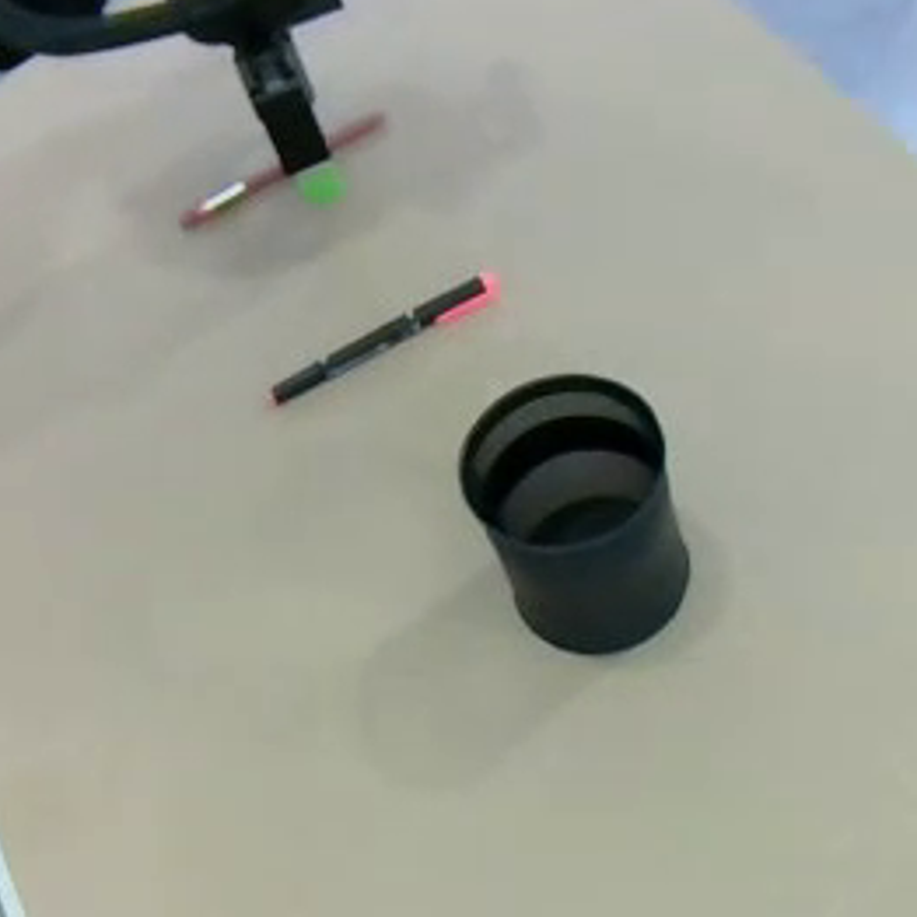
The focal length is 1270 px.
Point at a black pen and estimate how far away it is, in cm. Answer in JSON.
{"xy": [470, 295], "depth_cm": 66.0}
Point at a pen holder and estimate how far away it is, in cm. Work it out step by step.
Pixel: (565, 463)
Opposite edges: (545, 379), (603, 653)
Size in pixels = sqrt((603 - 545)^2 + (653 - 379)^2) = 280 px
Physical size: about 12.1 cm
Depth = focal length * physical size / size in pixels = 1270 * 12.1 / 280 = 54.9 cm
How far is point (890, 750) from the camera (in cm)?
52.5
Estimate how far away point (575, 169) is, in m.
0.70
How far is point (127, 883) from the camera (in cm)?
55.2
